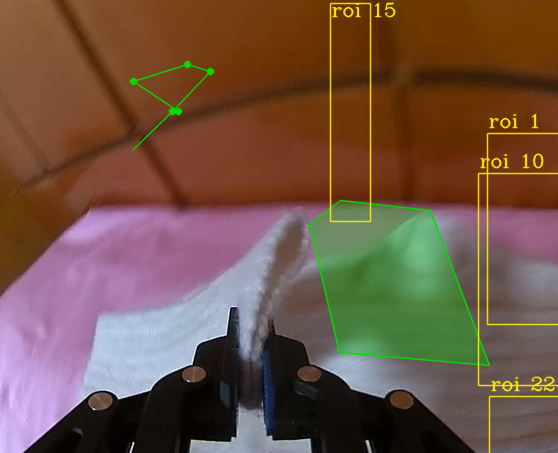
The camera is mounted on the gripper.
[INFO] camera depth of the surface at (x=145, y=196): 0.522 m
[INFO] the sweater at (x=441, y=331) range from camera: 0.193 m
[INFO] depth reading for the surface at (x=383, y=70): 0.269 m
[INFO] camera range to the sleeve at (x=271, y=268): 0.130 m
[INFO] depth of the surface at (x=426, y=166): 0.324 m
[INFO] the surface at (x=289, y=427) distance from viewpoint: 0.064 m
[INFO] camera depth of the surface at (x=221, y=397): 0.071 m
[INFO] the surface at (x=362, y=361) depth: 0.194 m
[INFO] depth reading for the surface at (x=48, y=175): 0.569 m
